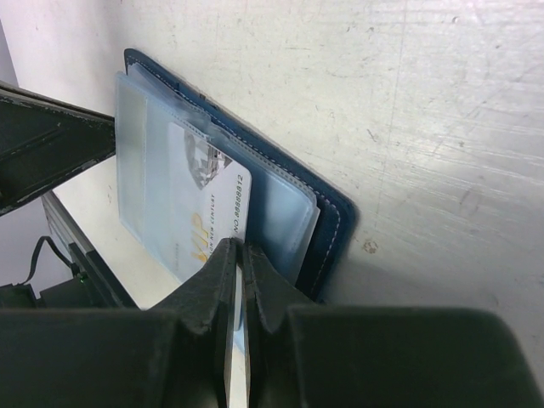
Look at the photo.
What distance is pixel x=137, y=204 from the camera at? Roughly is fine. That's 0.21 meters.
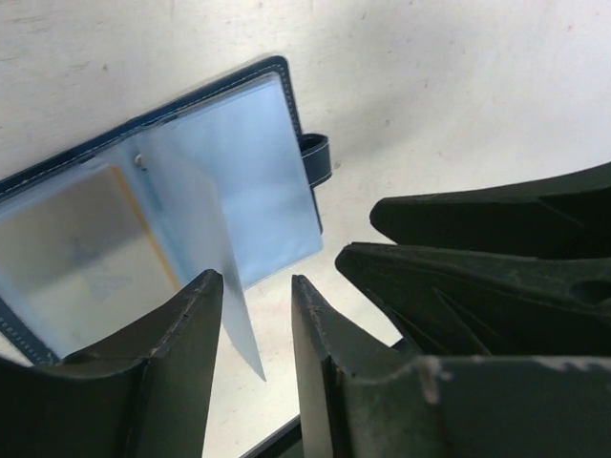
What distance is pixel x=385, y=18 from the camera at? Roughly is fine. That's 0.23 meters.
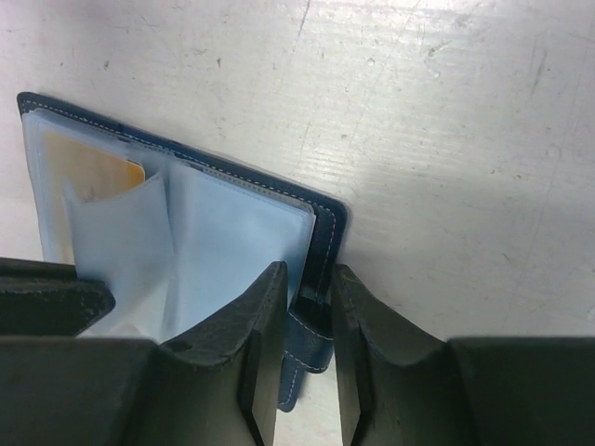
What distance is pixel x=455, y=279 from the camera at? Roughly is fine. That's 0.13 meters.
